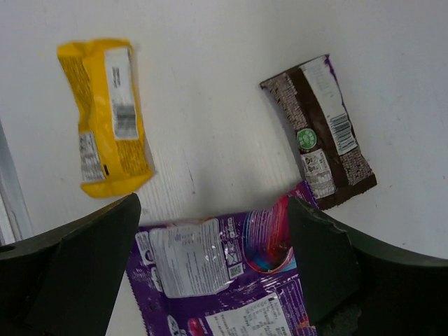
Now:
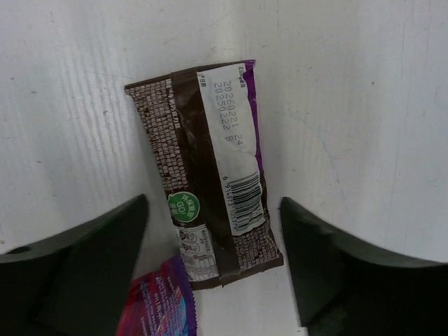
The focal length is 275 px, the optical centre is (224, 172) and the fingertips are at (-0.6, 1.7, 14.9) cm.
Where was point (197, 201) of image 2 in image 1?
[314, 133]
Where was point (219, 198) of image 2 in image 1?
[326, 130]
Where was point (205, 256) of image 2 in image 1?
[324, 172]
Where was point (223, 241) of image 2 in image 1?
[334, 158]
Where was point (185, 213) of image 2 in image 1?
[308, 142]
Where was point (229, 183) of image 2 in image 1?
[331, 119]
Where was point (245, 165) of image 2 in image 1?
[338, 107]
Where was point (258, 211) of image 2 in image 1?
[351, 138]
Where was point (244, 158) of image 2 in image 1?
[336, 103]
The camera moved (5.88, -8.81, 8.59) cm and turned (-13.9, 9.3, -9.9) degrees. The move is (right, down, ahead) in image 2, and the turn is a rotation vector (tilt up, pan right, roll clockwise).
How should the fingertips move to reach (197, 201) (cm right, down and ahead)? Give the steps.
In image 1: (314, 133)
Lens distortion: small
With the camera's turn undone = (314, 133) rotated by (13.9, -9.3, 9.9) degrees = (282, 78)
Disparity in y = 78 − 201 = -123 px
Pixels from centre = 78 − 172 = -94 px
Depth = (focal length × move down − pixels from centre × move ahead) / disparity = (275 × (-8.81) − (-94) × 8.59) / (-123) = (-2422.75 − (-807.46)) / (-123) = -1615.29 / (-123) = 13.1 cm
Right of the camera = (x − centre x) × depth / focal length = (197 − 224) × 13.1 / 275 = -1.3 cm
Down from the camera = (y − centre y) × depth / focal length = (201 − 172) × 13.1 / 275 = 1.4 cm
From the fingertips = (right, down, depth) − fingertips = (-1.3, 1.4, 13.1) − (-0.6, 1.7, 14.9) = (-0.7, -0.3, -1.8) cm
Is that point where the fingertips would close? maybe
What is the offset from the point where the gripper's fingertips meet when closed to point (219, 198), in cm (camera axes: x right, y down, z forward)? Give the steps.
In image 1: (326, 130)
Lens distortion: small
With the camera's turn undone = (326, 130) rotated by (13.9, -9.3, 9.9) degrees = (294, 77)
Disparity in y = 77 − 198 = -121 px
Pixels from centre = 77 − 172 = -95 px
Depth = (focal length × move down − pixels from centre × move ahead) / disparity = (275 × (-8.81) − (-95) × 8.59) / (-121) = (-2422.75 − (-816.05)) / (-121) = -1606.7 / (-121) = 13.3 cm
Right of the camera = (x − centre x) × depth / focal length = (219 − 224) × 13.3 / 275 = -0.2 cm
Down from the camera = (y − centre y) × depth / focal length = (198 − 172) × 13.3 / 275 = 1.3 cm
From the fingertips = (right, down, depth) − fingertips = (-0.2, 1.3, 13.3) − (-0.6, 1.7, 14.9) = (0.4, -0.4, -1.6) cm
Is that point where the fingertips would close? maybe
